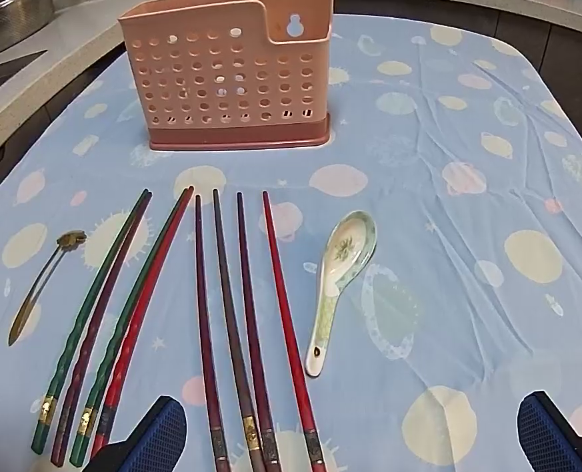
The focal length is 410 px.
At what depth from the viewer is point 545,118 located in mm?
419

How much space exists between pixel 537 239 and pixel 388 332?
15.5 cm

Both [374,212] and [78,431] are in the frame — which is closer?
[78,431]

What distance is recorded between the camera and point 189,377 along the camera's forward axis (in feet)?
0.777

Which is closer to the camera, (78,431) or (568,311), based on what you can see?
(78,431)

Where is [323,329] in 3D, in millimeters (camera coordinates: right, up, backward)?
(19, -58, -249)

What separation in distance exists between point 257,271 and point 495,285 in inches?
6.59

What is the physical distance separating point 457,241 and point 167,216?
233 mm

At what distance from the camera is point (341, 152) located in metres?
0.375

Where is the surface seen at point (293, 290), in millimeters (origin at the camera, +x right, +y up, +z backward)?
(1, -36, -275)

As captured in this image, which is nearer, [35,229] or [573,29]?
[35,229]

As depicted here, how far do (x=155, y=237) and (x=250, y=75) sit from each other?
0.157 meters

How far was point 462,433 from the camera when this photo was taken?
0.195 m

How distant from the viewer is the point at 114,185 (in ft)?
1.230

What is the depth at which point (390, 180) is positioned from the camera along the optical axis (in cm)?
34.3

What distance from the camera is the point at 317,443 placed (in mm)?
198

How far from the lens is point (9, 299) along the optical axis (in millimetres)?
294
